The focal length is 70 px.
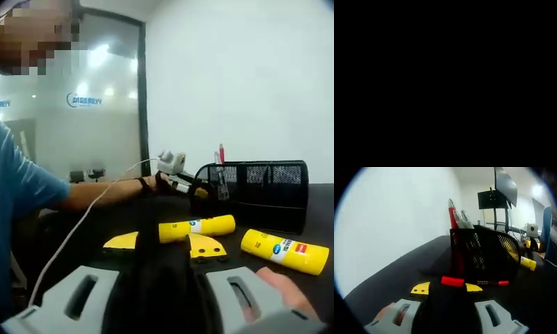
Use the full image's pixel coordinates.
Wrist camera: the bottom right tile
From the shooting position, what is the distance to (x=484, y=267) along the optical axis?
4.52 inches

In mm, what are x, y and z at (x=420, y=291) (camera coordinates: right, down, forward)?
(-34, 54, 82)

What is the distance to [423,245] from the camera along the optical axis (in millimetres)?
433

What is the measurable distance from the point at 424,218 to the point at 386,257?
32.6 cm

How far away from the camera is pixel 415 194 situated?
30.8cm

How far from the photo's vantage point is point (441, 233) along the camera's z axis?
2.276 ft

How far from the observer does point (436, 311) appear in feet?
0.257

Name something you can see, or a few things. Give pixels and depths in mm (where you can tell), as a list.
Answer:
- glue stick [527,262]
- black mesh holder [487,254]
- black table [403,268]: 200 mm
- red pen [452,215]: 103 mm
- stand [504,187]

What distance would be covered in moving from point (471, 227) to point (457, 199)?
147.0cm

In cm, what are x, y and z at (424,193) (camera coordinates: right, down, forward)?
(-15.2, -38.6, 37.6)

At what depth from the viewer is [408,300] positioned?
5.7 cm

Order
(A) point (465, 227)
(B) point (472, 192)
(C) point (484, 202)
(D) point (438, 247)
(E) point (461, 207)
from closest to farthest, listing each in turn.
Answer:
(A) point (465, 227)
(D) point (438, 247)
(C) point (484, 202)
(E) point (461, 207)
(B) point (472, 192)

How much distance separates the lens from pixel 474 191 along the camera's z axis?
182.0 cm

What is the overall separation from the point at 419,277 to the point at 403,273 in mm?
57

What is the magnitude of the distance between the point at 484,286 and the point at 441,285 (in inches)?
3.30

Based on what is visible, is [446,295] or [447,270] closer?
[446,295]

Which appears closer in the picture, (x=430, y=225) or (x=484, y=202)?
(x=430, y=225)

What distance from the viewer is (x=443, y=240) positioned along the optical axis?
1.650ft
